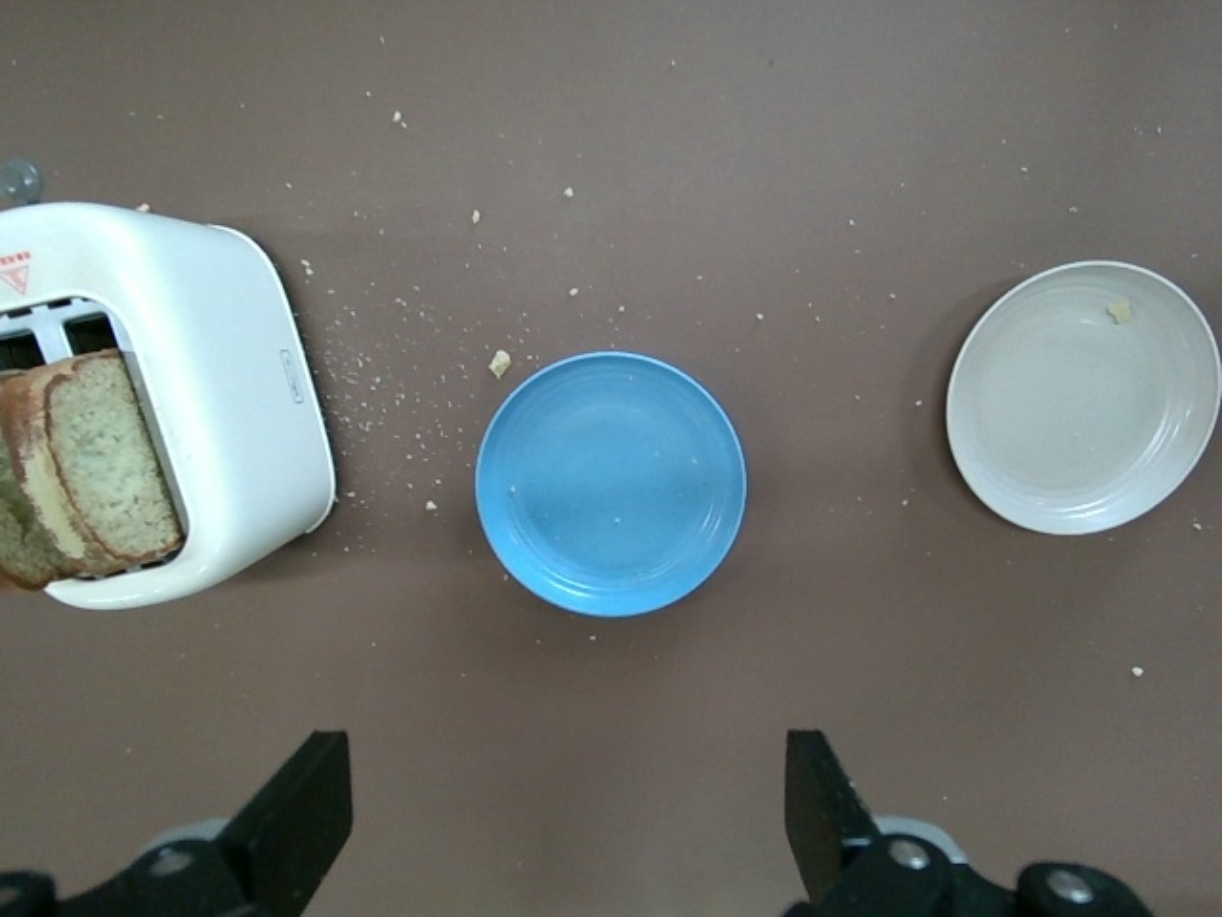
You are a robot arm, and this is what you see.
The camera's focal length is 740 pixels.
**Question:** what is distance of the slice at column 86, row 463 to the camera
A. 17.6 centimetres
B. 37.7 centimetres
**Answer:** B

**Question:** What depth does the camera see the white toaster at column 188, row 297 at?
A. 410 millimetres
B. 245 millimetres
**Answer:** A

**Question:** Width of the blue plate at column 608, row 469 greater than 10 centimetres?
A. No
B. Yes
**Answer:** B

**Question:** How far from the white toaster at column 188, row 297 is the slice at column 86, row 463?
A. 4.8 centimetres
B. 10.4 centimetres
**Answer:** B

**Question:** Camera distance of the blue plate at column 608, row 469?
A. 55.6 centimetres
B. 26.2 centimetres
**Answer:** A

